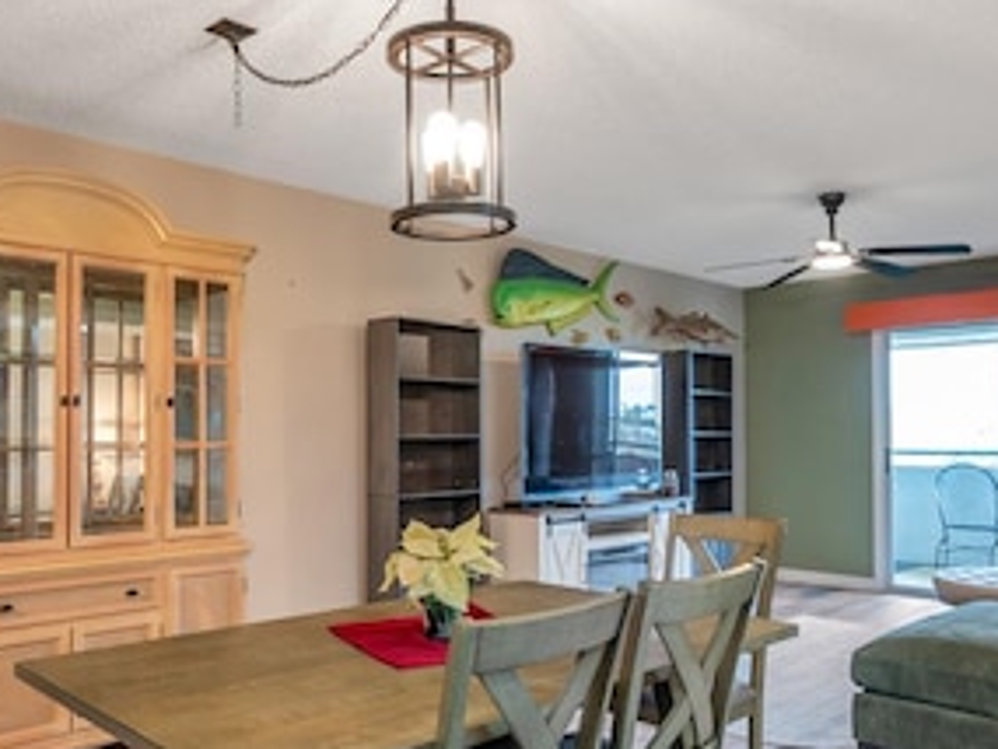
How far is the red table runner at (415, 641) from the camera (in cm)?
224.2
